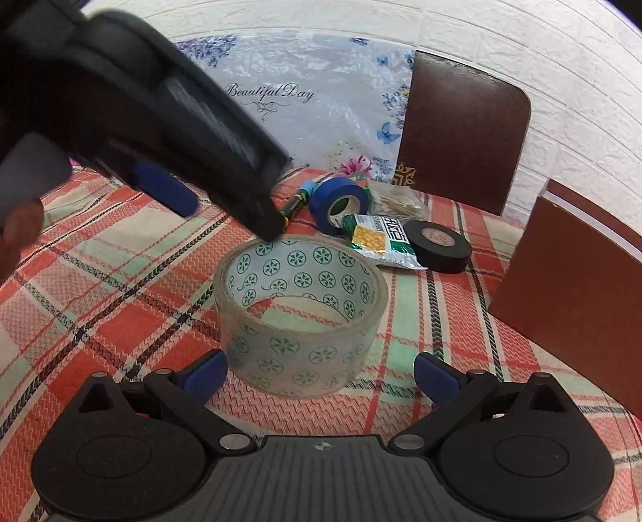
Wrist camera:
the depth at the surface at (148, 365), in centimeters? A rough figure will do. 13 centimeters
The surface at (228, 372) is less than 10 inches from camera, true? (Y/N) Y
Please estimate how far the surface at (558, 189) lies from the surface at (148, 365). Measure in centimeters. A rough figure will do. 41 centimeters
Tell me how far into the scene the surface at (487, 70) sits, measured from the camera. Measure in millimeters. 336 millimeters
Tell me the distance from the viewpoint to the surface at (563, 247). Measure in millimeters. 153 millimeters
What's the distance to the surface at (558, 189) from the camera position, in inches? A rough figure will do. 10 inches
